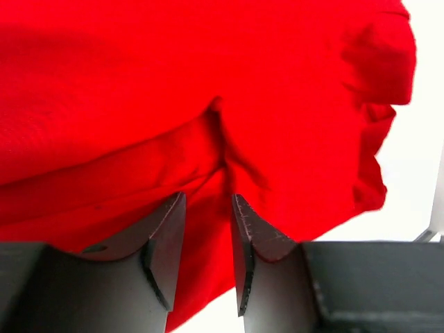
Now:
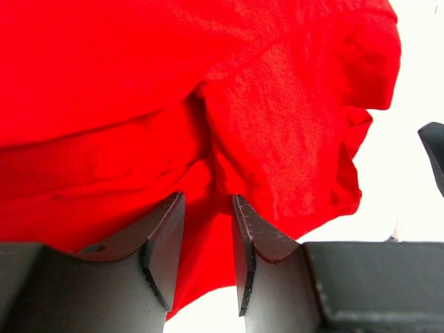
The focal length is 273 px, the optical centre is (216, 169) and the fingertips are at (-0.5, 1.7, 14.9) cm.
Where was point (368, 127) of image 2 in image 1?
[392, 121]
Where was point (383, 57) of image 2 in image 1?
[398, 55]
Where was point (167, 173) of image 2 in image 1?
[189, 182]
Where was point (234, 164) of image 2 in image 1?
[248, 170]
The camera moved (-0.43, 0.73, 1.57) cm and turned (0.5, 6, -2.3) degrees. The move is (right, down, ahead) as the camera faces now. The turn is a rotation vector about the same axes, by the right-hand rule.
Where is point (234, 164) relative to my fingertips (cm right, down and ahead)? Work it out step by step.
In image 1: (248, 170)
Lens distortion: too large to triangulate
Depth ≈ 15.9 cm
Right of the camera = (x - centre x) · depth / focal length = (234 - 216) · 15.9 / 273 = 1.0 cm
Down from the camera = (y - centre y) · depth / focal length = (164 - 169) · 15.9 / 273 = -0.3 cm
From the fingertips = (right, down, depth) - fingertips = (1.0, -0.3, 15.9) - (-0.5, 1.7, 14.9) = (1.5, -2.0, 1.0) cm
Would the fingertips close on that exact spot? no
